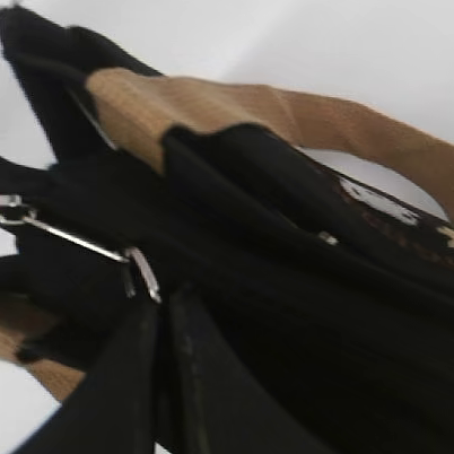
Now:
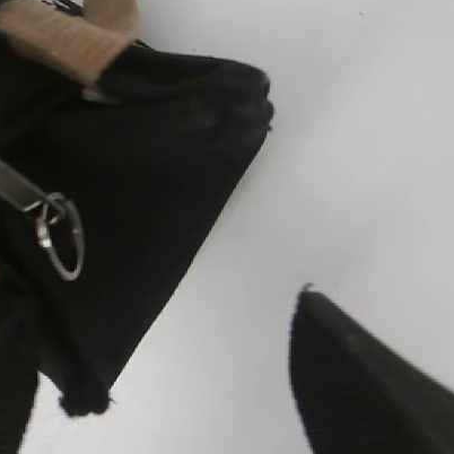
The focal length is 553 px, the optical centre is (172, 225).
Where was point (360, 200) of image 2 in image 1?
out of view
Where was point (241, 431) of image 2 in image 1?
out of view
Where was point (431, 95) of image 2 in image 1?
out of view
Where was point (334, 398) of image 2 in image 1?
on the gripper
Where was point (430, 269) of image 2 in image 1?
out of view
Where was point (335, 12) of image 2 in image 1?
out of view
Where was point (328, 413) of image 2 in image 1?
on the gripper
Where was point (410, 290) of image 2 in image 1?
out of view
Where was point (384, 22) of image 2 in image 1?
out of view
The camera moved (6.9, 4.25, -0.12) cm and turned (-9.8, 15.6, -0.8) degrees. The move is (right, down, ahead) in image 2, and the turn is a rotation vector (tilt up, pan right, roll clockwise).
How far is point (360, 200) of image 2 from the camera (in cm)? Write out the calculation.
Same point in image 1: out of view, so can't triangulate
Estimated depth ≈ 29.1 cm
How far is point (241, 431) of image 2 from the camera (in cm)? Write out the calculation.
Same point in image 1: out of view, so can't triangulate
Estimated depth ≈ 30.1 cm
